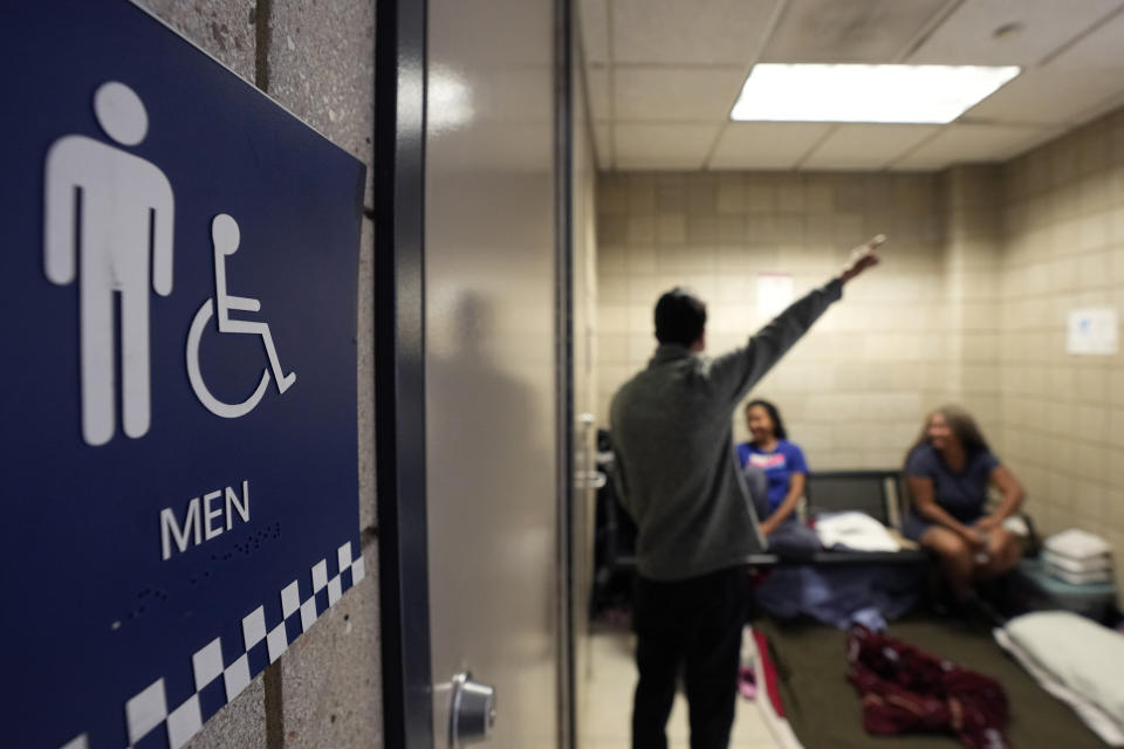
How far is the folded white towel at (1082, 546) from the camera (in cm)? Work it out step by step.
Edges: (1045, 539), (1111, 554)
Real size ~ 31.2 cm
Size in pixels = sqrt((1111 - 1045)**2 + (554 - 539)**2) = 68 px
Focal length ~ 560 px
Depth = focal length * real size / size in pixels = 560 * 31.2 / 68 = 256.9 cm
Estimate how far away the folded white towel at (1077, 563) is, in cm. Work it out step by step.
Edges: (1042, 559), (1113, 562)
Real size ~ 31.7 cm
Size in pixels = sqrt((1113 - 1042)**2 + (562 - 559)**2) = 71 px
Depth = focal length * real size / size in pixels = 560 * 31.7 / 71 = 250.0 cm
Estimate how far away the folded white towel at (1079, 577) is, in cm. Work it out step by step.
Edges: (1050, 575), (1113, 575)
Real size ~ 28.1 cm
Size in pixels = 1113 - 1050 = 63 px
Depth = focal length * real size / size in pixels = 560 * 28.1 / 63 = 249.8 cm
